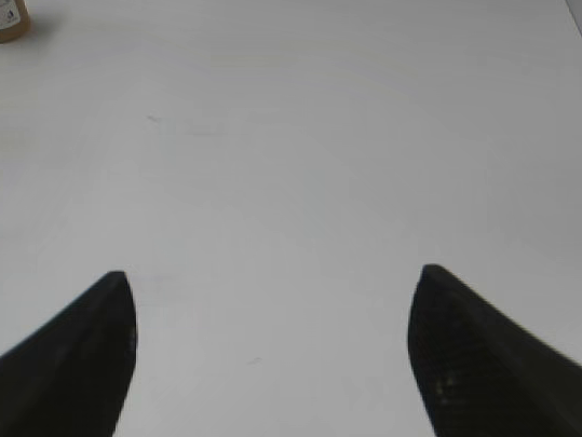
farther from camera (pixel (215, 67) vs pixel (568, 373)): Pixel (215, 67)
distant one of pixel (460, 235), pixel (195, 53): Pixel (195, 53)
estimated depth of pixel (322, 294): 351 mm
